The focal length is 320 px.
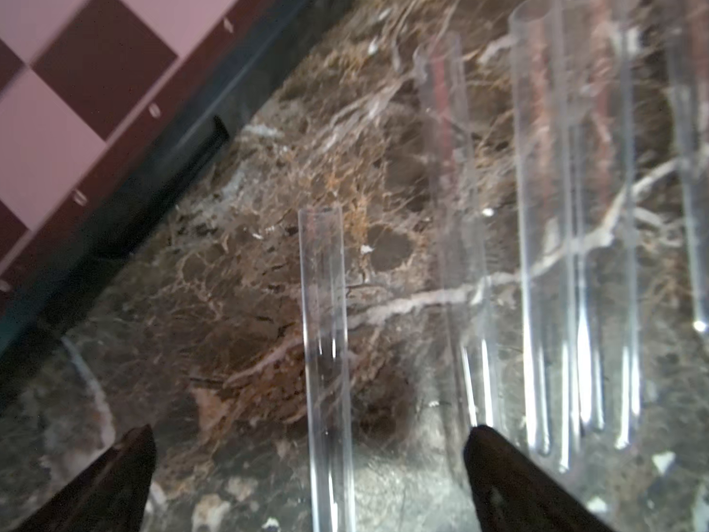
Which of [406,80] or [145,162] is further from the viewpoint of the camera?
[406,80]

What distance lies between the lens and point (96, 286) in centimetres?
10.6

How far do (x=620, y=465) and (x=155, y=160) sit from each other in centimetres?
18.4

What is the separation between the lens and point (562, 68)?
0.430ft

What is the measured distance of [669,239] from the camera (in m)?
0.136

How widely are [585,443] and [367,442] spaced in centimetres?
7.7

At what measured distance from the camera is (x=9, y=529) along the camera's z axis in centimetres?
10.2

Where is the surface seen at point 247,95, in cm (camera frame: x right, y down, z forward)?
(-3.6, -5.3, 10.1)

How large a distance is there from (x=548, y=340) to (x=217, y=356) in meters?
0.120

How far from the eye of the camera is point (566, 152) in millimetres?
131

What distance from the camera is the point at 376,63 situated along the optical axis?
122 millimetres

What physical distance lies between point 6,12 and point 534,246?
0.184m

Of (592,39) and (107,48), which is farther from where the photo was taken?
(592,39)

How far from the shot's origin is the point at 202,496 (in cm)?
11.2

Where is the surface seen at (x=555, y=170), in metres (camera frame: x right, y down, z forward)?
(0.072, -0.033, 0.130)

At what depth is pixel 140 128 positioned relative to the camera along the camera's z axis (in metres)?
0.083

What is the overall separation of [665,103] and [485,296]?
9.4cm

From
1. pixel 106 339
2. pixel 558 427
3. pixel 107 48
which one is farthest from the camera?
pixel 558 427

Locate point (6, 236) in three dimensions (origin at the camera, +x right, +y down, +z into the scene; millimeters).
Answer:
(-99, -8, 78)

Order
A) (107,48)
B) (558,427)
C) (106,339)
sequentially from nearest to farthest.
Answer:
(107,48), (106,339), (558,427)

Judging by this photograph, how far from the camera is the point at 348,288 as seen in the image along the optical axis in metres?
0.120

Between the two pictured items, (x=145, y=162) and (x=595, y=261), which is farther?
(x=595, y=261)
